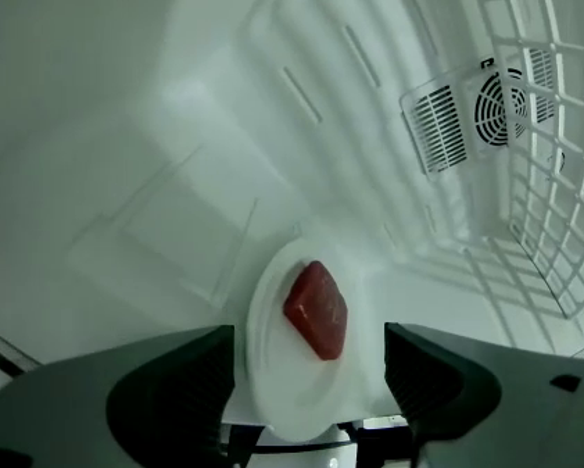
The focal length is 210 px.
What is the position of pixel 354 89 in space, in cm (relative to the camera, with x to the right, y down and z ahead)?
(5.0, -11.9, 14.7)

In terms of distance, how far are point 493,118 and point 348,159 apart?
0.151m

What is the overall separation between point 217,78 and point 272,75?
0.045m

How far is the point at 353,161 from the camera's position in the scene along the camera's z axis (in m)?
0.194

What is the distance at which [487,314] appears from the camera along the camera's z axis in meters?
0.182

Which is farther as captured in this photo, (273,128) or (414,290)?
(414,290)

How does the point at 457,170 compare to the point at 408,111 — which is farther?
the point at 457,170

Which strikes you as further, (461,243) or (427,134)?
(461,243)

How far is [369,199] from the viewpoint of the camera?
0.225 m

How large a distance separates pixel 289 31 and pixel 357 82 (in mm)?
67

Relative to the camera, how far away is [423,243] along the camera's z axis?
27.0 centimetres

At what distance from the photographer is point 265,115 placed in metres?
0.168

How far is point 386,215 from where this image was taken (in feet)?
0.788

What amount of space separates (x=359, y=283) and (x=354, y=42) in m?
0.308

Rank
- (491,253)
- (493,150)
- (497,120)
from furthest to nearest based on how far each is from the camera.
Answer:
(491,253) → (493,150) → (497,120)

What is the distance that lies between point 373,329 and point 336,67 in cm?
31.1

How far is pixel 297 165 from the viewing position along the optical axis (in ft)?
0.660

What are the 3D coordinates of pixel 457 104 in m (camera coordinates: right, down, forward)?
(0.149, -0.119, 0.139)

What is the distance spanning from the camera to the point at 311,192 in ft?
0.731

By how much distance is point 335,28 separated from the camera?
0.114 meters

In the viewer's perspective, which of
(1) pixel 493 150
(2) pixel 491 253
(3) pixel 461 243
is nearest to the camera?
(1) pixel 493 150

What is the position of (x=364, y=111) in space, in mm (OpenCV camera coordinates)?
(61, -106, 159)

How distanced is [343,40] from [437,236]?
265 millimetres
